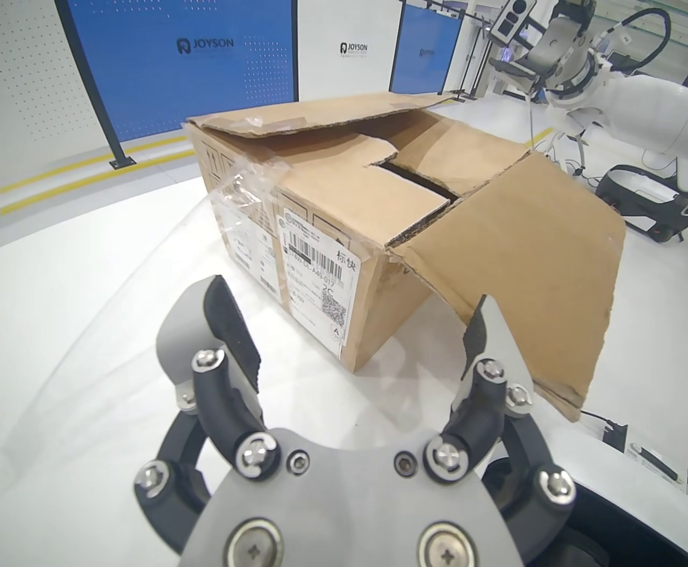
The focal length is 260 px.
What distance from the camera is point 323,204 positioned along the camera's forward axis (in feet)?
0.53

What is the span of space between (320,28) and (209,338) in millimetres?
2959

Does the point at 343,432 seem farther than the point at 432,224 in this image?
Yes

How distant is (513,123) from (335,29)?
2.98 m

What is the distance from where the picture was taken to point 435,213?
172mm

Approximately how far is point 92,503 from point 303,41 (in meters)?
2.88

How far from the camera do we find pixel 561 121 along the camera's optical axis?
0.40m

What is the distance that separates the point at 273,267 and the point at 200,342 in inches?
7.03

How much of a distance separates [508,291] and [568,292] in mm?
59

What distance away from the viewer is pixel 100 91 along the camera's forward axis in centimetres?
136.3

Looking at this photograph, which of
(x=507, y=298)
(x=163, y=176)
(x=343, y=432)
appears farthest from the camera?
(x=163, y=176)

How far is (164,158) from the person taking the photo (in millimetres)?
1706

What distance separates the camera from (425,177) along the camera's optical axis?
30.2cm

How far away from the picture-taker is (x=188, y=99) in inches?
67.94

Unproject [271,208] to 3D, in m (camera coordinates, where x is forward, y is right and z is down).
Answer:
(0.196, -0.061, -0.058)

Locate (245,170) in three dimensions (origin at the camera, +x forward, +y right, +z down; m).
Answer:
(0.188, -0.078, -0.085)

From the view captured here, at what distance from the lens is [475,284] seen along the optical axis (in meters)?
0.15

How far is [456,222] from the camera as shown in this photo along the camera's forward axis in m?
0.17

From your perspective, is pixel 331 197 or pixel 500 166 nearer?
pixel 331 197

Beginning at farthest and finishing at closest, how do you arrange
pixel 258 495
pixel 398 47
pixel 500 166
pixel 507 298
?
pixel 398 47 → pixel 500 166 → pixel 507 298 → pixel 258 495

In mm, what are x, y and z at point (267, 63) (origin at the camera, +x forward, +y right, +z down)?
(1947, -658, -1748)

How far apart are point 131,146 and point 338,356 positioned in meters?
2.28

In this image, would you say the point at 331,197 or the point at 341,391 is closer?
the point at 331,197
